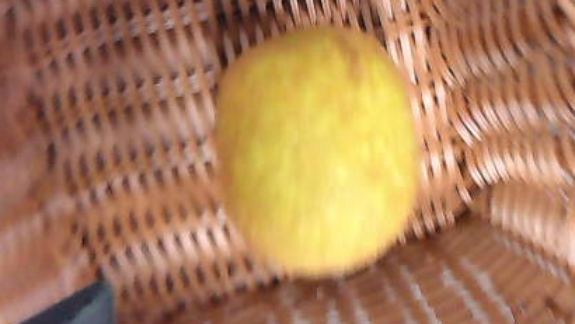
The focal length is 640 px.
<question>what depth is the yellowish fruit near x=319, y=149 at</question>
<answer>about 6.5 in</answer>
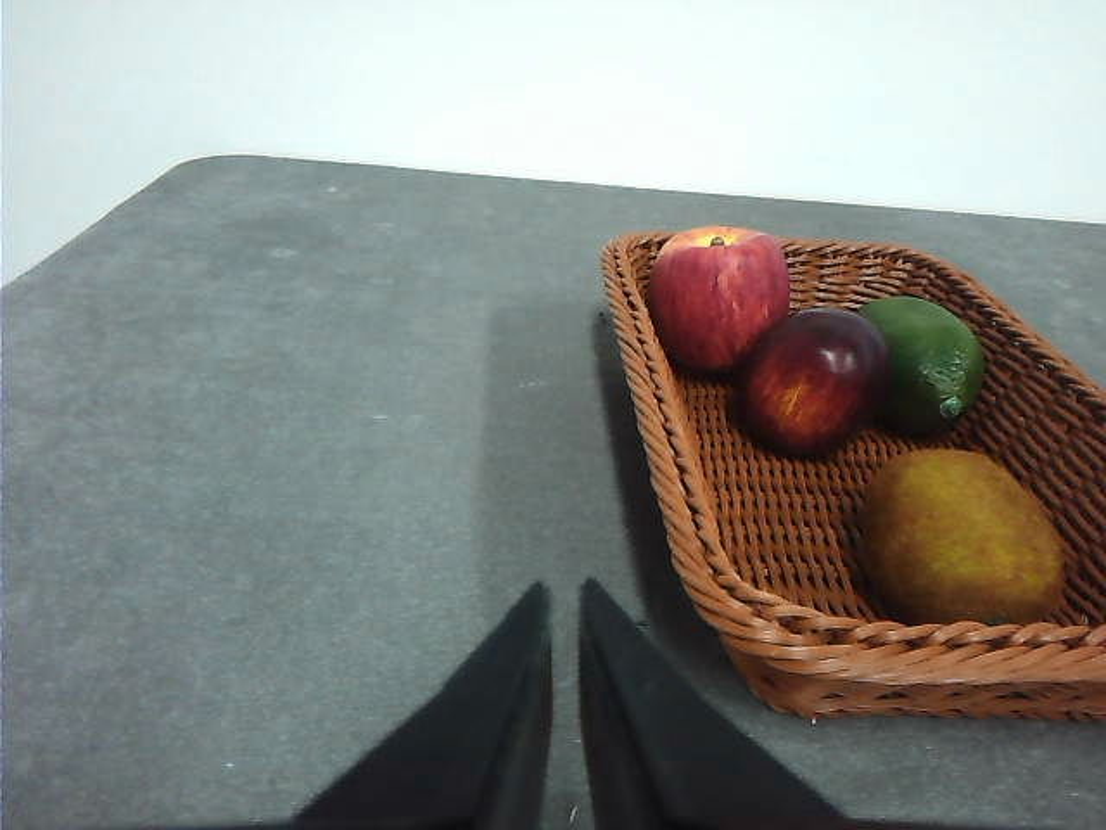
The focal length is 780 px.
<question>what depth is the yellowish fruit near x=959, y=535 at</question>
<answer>about 9.8 in</answer>
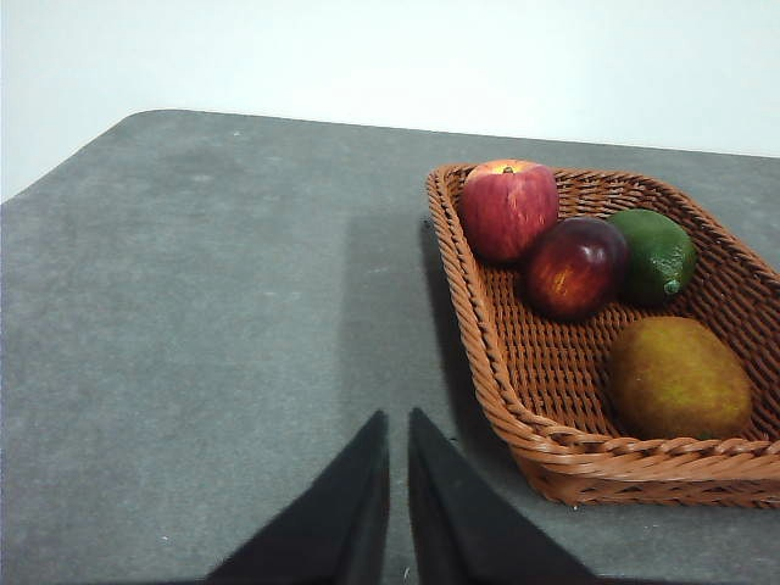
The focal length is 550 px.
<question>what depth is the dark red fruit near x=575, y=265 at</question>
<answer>about 12.6 in</answer>
